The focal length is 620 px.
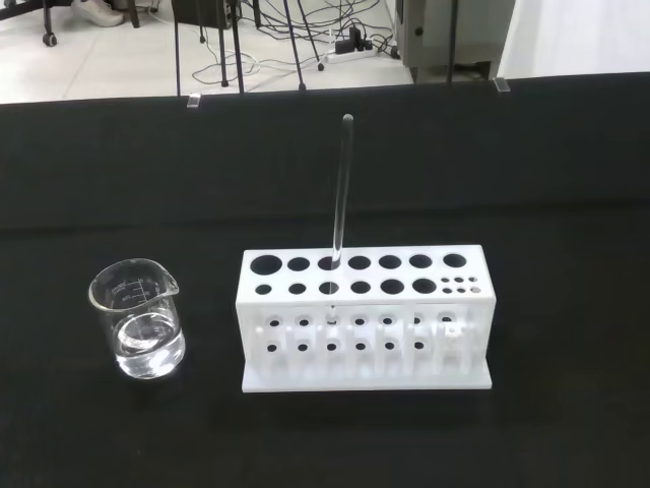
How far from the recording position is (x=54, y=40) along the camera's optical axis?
305.2 centimetres

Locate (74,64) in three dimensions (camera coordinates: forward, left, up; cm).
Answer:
(287.4, 116.2, 82.9)

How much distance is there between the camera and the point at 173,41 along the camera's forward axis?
304.7 cm

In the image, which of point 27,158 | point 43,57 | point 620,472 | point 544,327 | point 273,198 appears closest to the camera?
point 620,472

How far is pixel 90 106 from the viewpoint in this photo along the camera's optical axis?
100.9 cm

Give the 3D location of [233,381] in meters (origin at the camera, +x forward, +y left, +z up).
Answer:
(0.589, 0.090, -0.130)

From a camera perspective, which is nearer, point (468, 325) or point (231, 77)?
point (468, 325)

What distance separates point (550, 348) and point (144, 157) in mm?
599

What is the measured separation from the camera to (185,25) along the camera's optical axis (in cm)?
319.9

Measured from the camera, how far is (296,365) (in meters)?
0.584

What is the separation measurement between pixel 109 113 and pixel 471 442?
2.478 ft

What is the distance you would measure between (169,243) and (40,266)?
0.478ft

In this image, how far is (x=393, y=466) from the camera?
0.519 metres

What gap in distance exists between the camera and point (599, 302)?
0.651 m

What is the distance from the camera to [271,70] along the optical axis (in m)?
2.780

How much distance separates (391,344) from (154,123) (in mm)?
578

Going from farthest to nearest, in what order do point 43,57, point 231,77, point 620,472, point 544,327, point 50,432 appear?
point 43,57 > point 231,77 > point 544,327 > point 50,432 > point 620,472

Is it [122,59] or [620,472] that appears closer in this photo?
[620,472]

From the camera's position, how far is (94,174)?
86.1 cm

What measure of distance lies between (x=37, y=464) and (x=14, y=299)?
0.219 m

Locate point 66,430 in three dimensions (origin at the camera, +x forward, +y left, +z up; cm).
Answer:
(55.6, 23.2, -16.5)

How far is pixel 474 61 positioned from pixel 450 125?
1649mm
